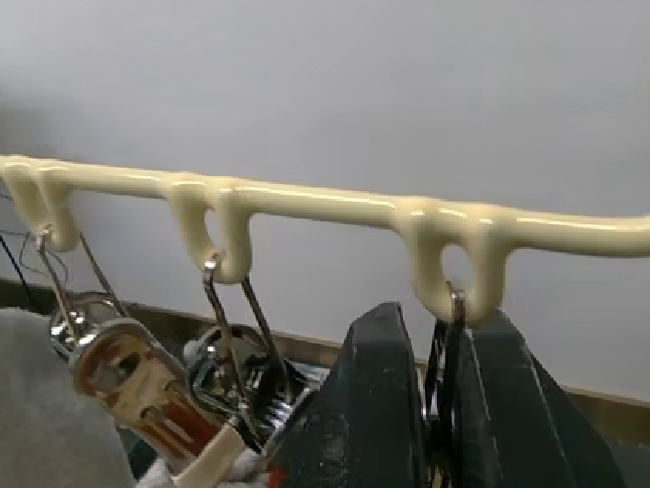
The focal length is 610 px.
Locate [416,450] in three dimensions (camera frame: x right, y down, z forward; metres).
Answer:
(0.010, 0.022, 0.064)

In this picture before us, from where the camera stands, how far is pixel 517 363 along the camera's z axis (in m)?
0.07

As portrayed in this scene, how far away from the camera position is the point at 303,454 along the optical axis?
0.217ft

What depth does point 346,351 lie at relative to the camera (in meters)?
0.08

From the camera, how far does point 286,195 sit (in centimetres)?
9.5

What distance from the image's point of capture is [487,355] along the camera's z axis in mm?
76

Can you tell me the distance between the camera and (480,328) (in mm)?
81

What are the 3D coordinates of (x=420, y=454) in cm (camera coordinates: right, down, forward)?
(1.0, 2.3, 6.4)

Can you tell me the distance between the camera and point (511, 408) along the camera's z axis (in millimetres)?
68

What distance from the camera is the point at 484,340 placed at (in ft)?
0.26

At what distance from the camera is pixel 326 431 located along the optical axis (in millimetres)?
68
